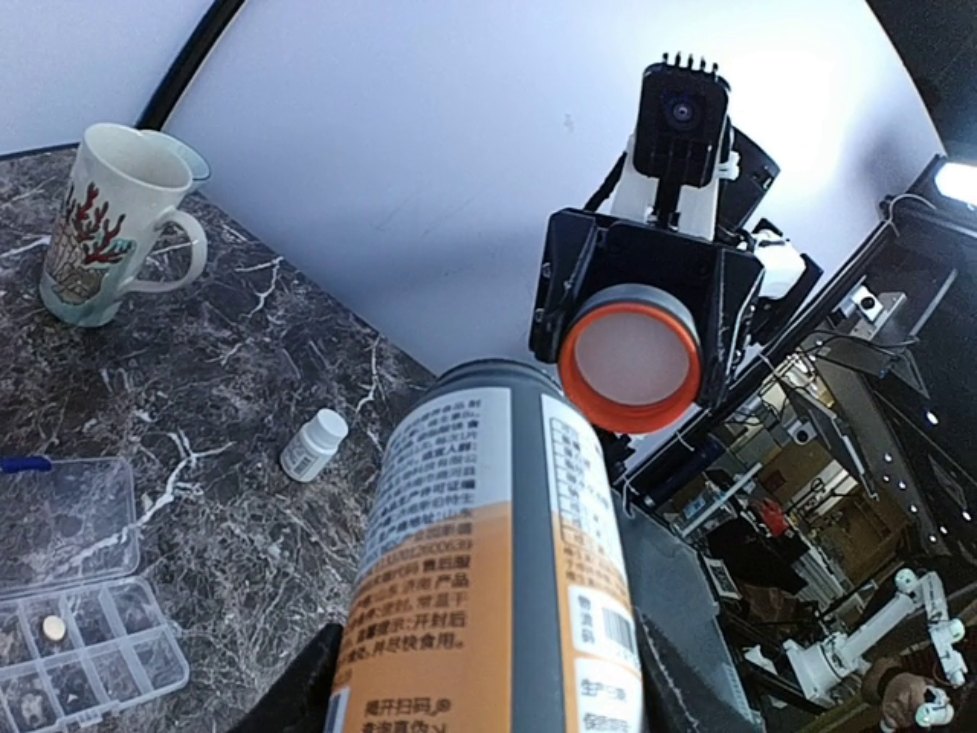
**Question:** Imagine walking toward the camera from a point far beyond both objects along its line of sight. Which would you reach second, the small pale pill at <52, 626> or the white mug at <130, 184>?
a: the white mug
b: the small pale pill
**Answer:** b

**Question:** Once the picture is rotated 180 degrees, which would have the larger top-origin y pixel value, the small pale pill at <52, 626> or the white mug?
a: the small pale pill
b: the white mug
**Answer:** b

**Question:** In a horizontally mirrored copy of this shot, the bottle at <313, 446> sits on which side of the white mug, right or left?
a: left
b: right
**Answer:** a

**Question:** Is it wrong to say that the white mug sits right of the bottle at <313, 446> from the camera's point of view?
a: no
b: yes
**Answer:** b

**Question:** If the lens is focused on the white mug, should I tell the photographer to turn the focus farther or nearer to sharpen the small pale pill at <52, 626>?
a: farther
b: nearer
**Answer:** b

